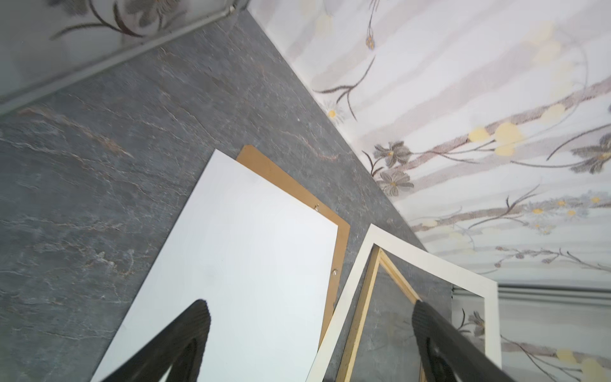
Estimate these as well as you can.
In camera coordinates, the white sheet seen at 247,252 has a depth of 13.3 in.
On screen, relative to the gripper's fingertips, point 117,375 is lower.
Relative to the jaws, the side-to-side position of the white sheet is 4.0 in to the left.
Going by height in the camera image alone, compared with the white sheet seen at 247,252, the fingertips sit lower.
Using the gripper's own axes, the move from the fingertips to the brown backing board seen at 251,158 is 4.2 in to the left, 1.5 in down and 12.1 in forward.
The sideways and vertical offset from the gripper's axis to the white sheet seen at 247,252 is 4.0 in to the left and 5.8 in down.
